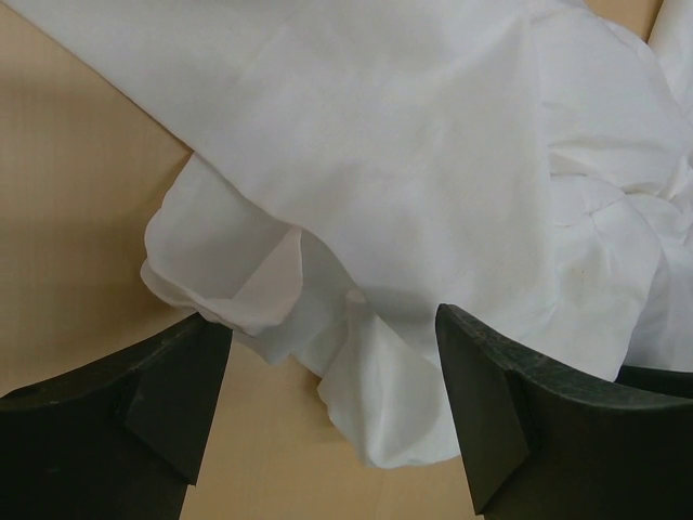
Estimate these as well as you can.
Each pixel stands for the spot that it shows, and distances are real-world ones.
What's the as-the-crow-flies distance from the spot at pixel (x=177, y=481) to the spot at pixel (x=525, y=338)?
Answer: The spot at pixel (x=177, y=481) and the spot at pixel (x=525, y=338) are 14.5 centimeters apart.
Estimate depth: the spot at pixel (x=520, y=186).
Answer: The spot at pixel (x=520, y=186) sits 16.4 centimeters from the camera.
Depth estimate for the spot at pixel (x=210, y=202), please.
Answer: The z-distance from the camera to the spot at pixel (x=210, y=202) is 14.5 centimeters.
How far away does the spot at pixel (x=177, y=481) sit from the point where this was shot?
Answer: The picture puts the spot at pixel (x=177, y=481) at a depth of 10.4 centimeters.
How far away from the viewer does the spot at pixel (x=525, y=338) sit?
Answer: The spot at pixel (x=525, y=338) has a depth from the camera of 18.3 centimeters.
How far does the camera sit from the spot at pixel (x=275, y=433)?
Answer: The spot at pixel (x=275, y=433) sits 19.8 centimeters from the camera.
